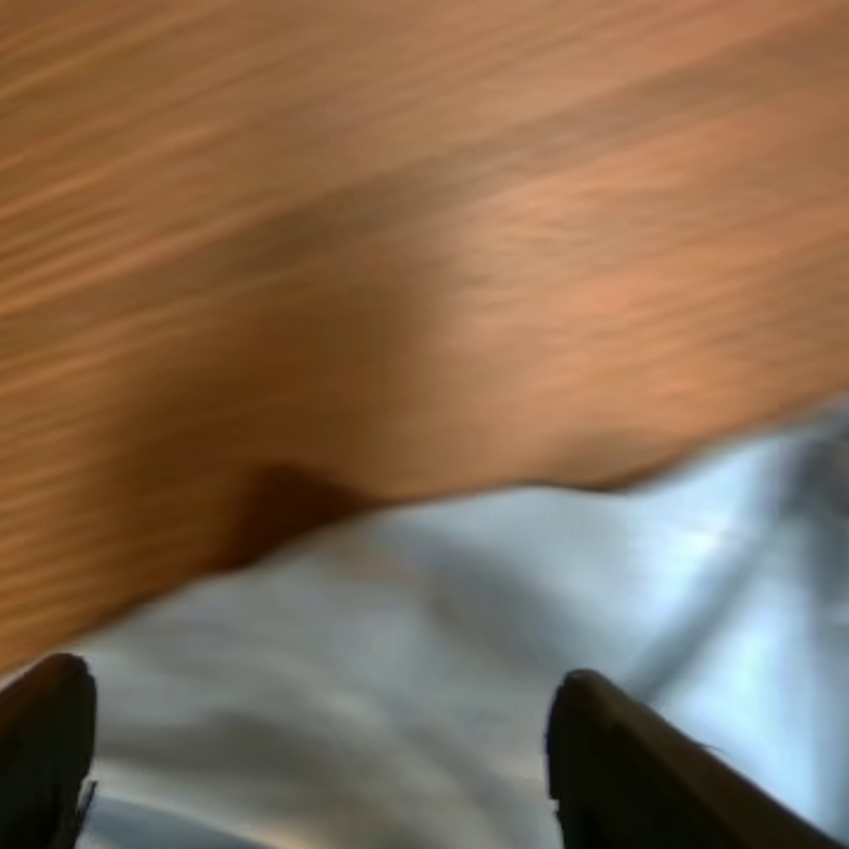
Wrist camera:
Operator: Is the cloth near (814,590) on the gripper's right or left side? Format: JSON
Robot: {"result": "right"}
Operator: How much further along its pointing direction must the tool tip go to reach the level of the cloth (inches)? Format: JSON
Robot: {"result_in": 2.4}
